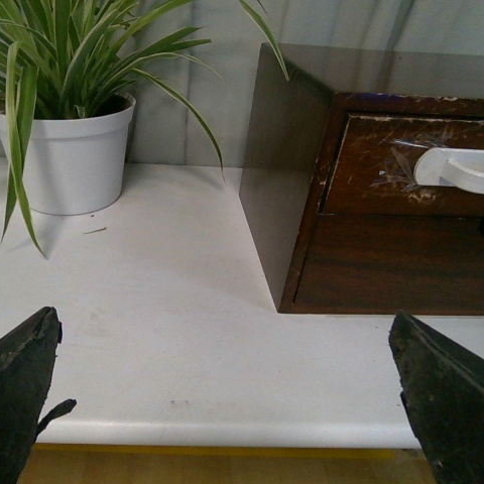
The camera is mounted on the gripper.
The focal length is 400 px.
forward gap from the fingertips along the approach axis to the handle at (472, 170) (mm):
186
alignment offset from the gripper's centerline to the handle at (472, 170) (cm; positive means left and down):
[-19.0, 2.2]
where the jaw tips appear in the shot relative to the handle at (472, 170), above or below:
below
